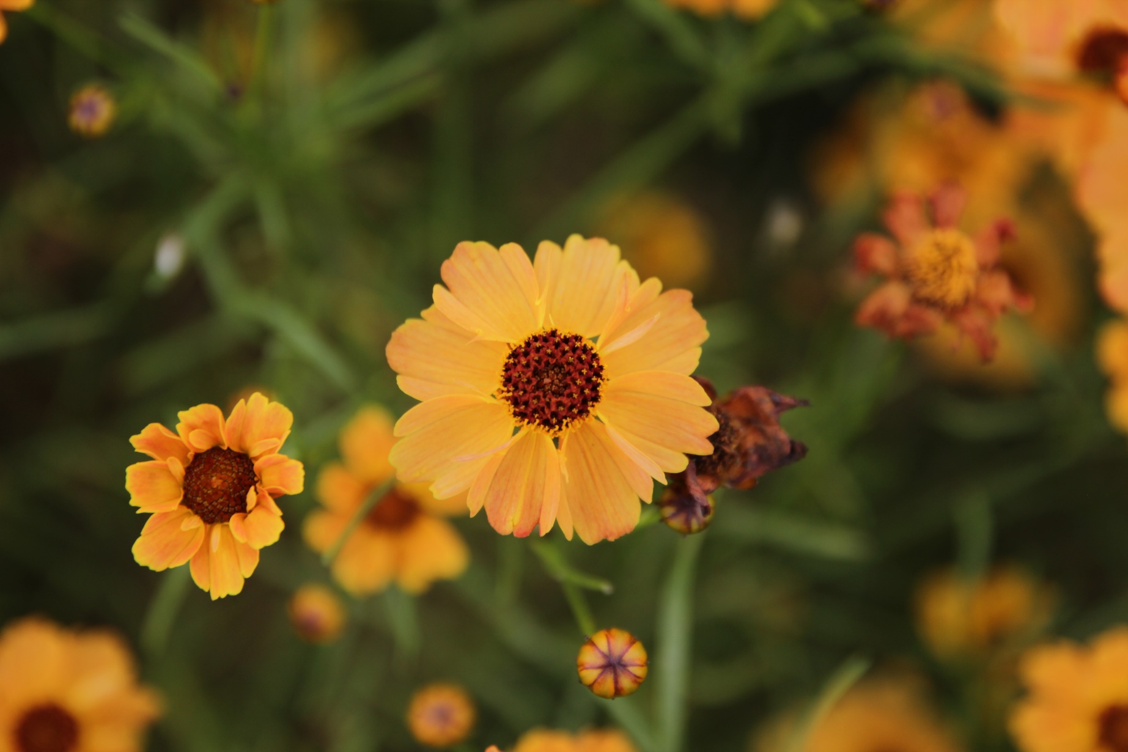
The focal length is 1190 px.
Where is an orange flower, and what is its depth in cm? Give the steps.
Location: (549, 387)
Edges: (392, 367), (707, 400)
Span in pixels = sqrt((707 - 392)^2 + (400 - 367)^2) = 317 px
True span: about 3.6 cm
Distance from the camera = focal length * true span / span in pixels = 1190 * 3.6 / 317 = 13.5 cm
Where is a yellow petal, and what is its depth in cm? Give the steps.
Location: (447, 435)
Edges: (392, 459), (508, 411)
Span in pixels = sqrt((508 - 392)^2 + (459 - 411)^2) = 126 px
True span: about 1.4 cm
Distance from the camera = focal length * true span / span in pixels = 1190 * 1.4 / 126 = 13.2 cm
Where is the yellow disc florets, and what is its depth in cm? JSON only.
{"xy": [942, 267], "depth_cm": 15.3}
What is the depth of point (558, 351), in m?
0.14
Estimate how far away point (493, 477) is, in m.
0.13
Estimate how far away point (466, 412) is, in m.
0.14
